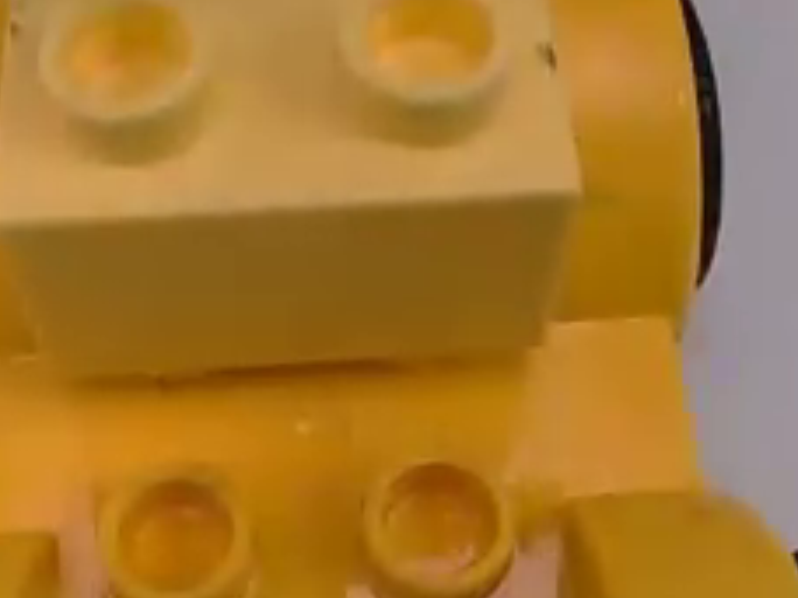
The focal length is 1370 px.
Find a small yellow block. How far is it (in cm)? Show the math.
Pixel: (285, 148)
Edge pixels: (0, 86), (552, 51)
Apparent span = sqrt((552 - 0)**2 + (86 - 51)**2) = 553 px
Real span ~ 3.1 cm
Depth = focal length * real span / apparent span = 1370 * 3.1 / 553 = 7.7 cm
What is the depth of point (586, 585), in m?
0.079
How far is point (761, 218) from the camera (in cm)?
12.1
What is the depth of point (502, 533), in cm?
8.2
